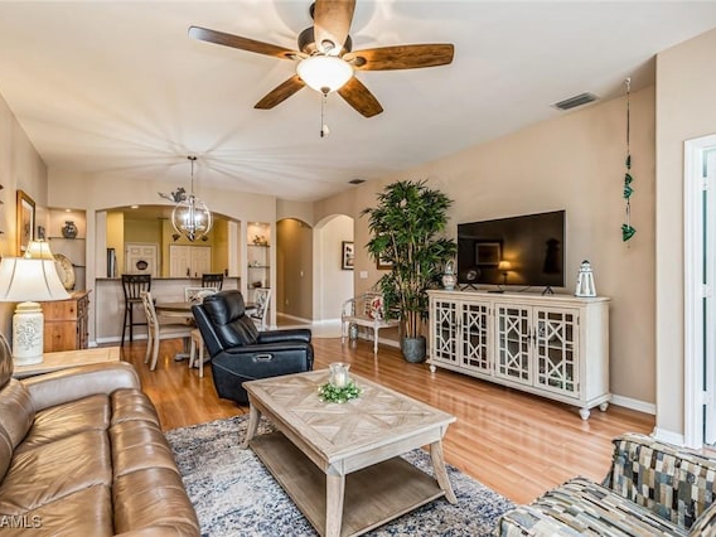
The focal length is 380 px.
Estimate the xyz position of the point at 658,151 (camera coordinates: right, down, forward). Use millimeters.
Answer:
(2130, -826, 2695)

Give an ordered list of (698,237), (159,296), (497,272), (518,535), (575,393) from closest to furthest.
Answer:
(518,535)
(698,237)
(575,393)
(497,272)
(159,296)

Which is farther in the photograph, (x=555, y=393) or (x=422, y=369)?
(x=422, y=369)

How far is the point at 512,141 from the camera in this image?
13.7 ft

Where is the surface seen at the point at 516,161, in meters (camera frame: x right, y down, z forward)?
(1.73, -1.16, 4.15)

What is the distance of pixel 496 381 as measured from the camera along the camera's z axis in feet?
12.5

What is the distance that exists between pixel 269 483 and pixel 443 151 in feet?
13.4

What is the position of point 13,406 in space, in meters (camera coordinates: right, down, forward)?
(-1.57, 0.63, 1.73)

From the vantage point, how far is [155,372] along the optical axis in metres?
4.45

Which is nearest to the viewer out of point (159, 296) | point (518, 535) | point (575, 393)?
point (518, 535)

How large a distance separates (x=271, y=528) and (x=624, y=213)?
3557 mm

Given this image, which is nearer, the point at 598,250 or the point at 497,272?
the point at 598,250

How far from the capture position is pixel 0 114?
10.5 ft

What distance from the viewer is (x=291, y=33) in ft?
7.77

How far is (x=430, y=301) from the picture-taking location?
4.64 meters

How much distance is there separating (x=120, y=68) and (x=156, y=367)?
11.0ft

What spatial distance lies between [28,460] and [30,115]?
358cm

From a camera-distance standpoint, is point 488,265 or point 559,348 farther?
point 488,265

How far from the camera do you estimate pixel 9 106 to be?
11.2ft

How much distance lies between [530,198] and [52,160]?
242 inches

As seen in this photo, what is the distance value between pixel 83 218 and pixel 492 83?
6.25 m

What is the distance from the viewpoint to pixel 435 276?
5.02m

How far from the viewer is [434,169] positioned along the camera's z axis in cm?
516
